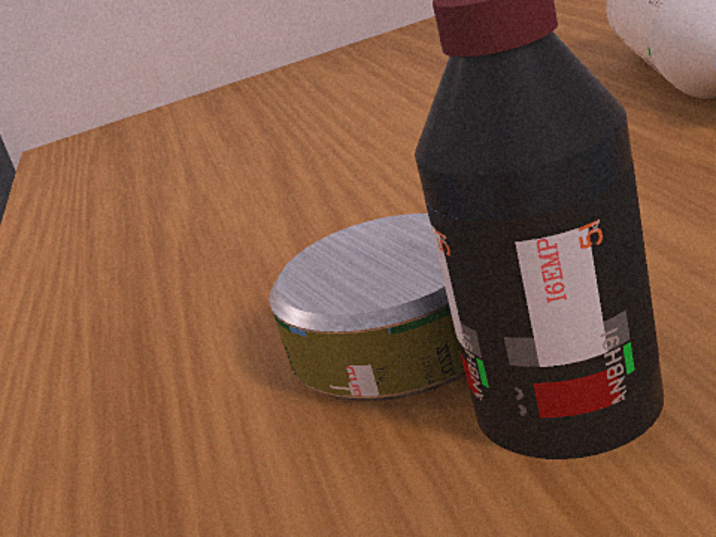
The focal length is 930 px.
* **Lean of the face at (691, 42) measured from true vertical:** 21 deg
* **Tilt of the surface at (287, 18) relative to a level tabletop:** 90 deg
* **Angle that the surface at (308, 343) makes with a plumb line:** 0 deg
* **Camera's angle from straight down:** 65 deg
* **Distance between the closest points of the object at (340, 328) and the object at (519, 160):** 0.006 m
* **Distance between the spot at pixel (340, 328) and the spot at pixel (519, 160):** 0.098 m
